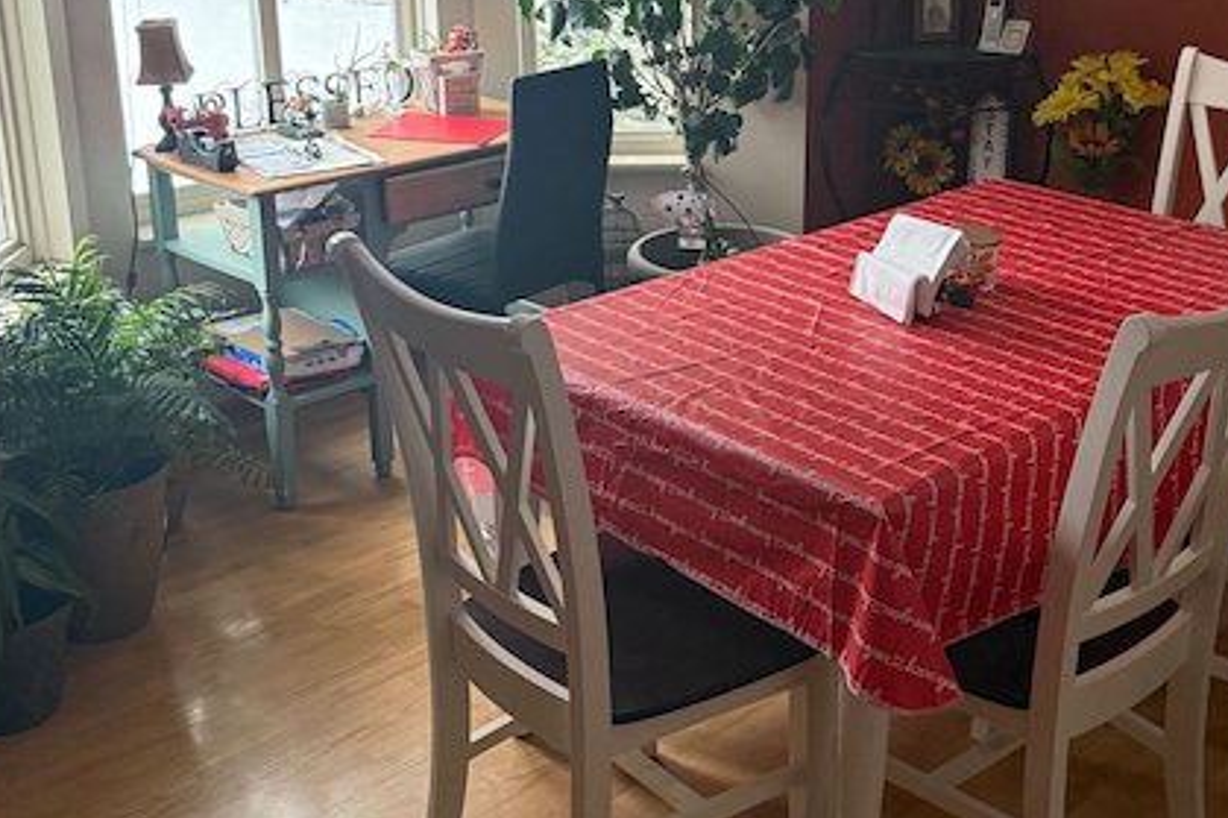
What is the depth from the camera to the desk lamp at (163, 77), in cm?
396.9
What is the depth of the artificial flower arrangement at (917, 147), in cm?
487.9
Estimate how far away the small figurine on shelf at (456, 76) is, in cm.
443.0
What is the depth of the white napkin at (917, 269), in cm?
276.2
